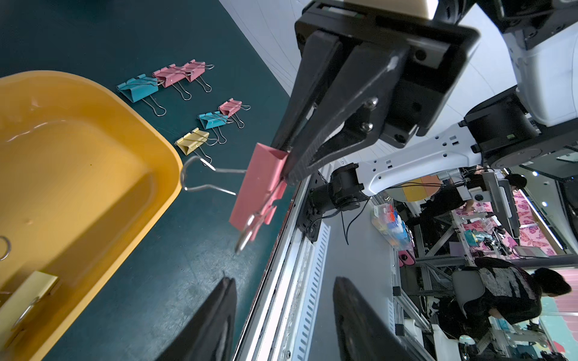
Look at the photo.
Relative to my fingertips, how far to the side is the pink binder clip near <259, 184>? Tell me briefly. Roughly 14 mm left for the pink binder clip near <259, 184>.
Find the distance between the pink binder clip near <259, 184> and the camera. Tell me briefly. That's 108 mm.
